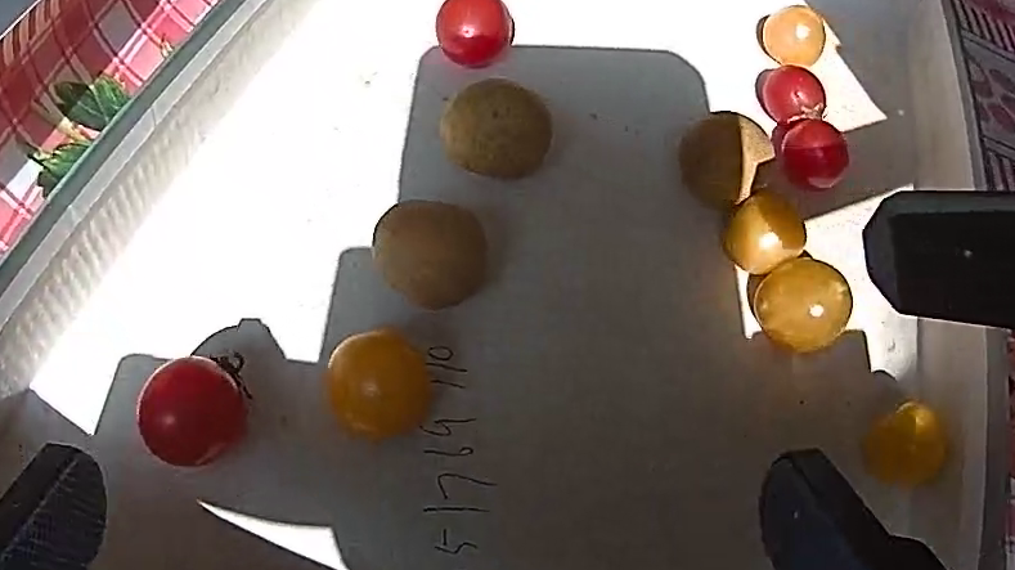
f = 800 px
<question>To grasp the brown fruit at (425, 246), what opening width is needed (mm)? Number only.</question>
<answer>25</answer>
<question>Would you mind estimating how wide the orange fruit at (374, 380) is (mm)? Number only.</question>
<answer>20</answer>
